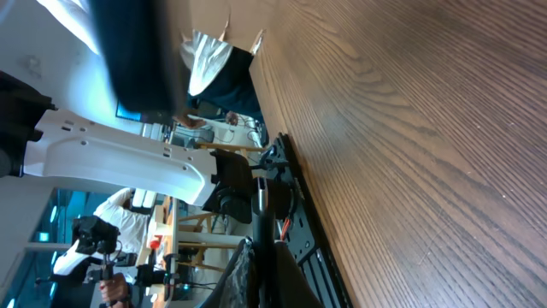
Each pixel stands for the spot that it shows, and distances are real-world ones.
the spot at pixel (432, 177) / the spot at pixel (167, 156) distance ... 29.4 cm.
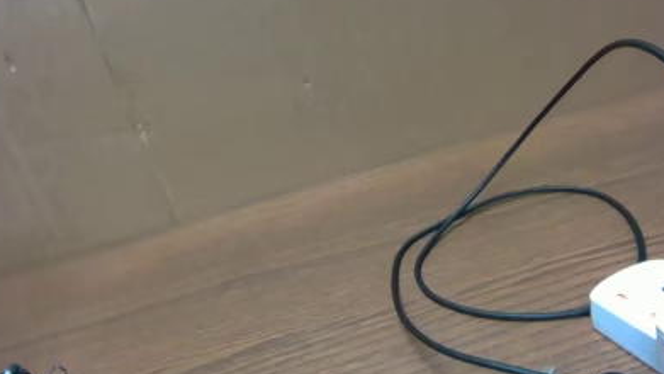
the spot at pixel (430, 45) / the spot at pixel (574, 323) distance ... 34.9 cm.
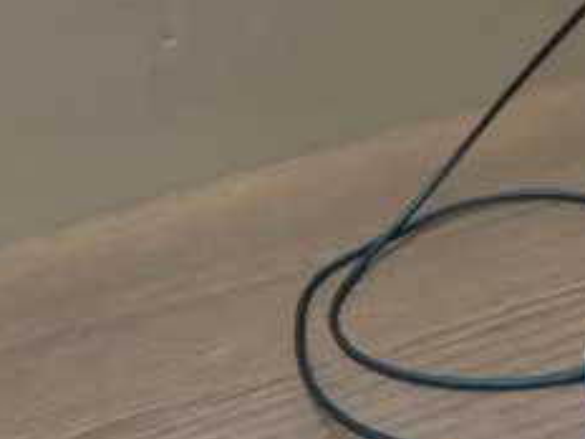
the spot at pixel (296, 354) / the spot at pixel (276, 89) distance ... 26.2 cm.
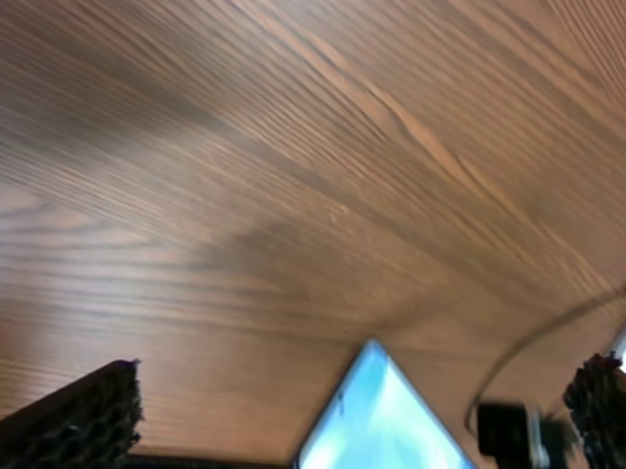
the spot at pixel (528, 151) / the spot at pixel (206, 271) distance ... 28.3 cm.
